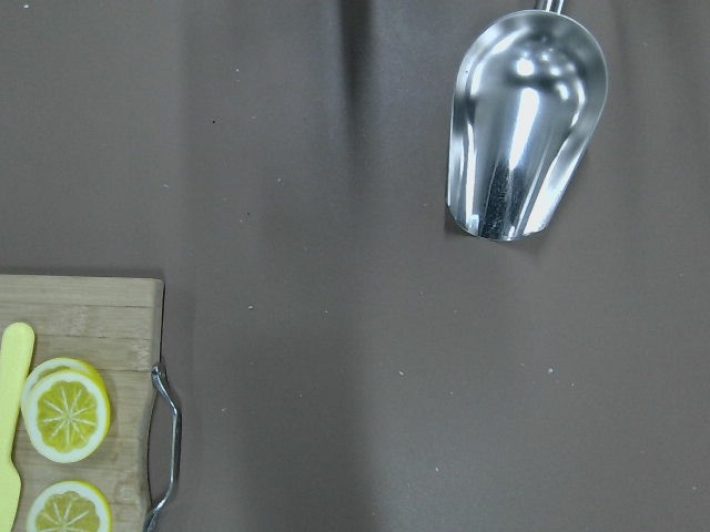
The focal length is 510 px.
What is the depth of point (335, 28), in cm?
38.9
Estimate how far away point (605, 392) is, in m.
0.353
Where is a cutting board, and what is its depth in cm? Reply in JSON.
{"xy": [97, 320], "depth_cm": 36.2}
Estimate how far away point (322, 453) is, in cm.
36.1
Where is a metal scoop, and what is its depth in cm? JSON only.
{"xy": [530, 82], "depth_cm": 35.0}
